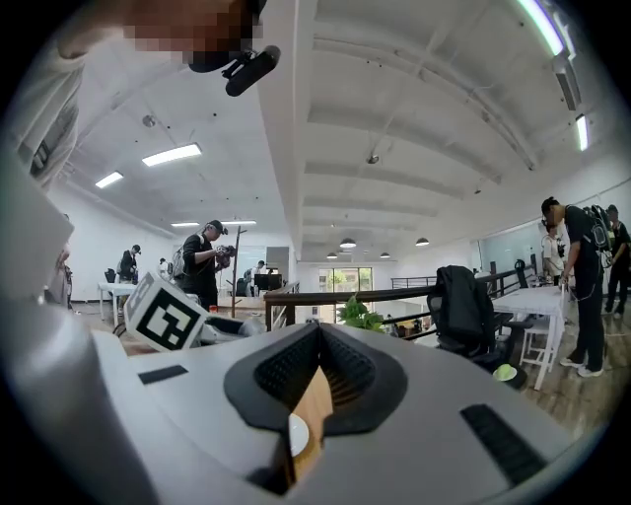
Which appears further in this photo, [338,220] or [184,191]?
[338,220]

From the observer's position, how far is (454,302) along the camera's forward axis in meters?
0.865

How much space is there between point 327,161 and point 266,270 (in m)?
4.138

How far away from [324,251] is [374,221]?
2.526 meters

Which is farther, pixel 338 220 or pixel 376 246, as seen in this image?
pixel 376 246

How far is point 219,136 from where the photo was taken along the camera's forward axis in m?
2.108

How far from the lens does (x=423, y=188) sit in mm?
3715

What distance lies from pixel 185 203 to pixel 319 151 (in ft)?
16.713

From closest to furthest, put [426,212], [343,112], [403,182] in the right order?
1. [343,112]
2. [403,182]
3. [426,212]

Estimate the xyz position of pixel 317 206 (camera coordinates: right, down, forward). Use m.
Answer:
(-0.035, -1.438, 4.663)

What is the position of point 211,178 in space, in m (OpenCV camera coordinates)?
(-2.861, -1.957, 3.238)

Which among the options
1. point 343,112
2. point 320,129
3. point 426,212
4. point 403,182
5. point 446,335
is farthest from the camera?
point 426,212

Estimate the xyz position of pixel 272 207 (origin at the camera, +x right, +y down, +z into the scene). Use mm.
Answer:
(-1675, -1586, 5144)

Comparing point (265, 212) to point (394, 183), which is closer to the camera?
point (394, 183)

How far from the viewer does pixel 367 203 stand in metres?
4.838

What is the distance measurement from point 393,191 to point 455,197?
2469mm

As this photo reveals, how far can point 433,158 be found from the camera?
2.622 meters

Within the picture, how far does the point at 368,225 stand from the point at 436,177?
10.745 feet

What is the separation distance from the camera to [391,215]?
214.42 inches

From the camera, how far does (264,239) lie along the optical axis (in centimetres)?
555.1

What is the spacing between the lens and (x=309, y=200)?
462.8 centimetres

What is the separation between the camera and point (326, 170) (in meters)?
3.312

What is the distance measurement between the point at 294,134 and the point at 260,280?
3.788 metres
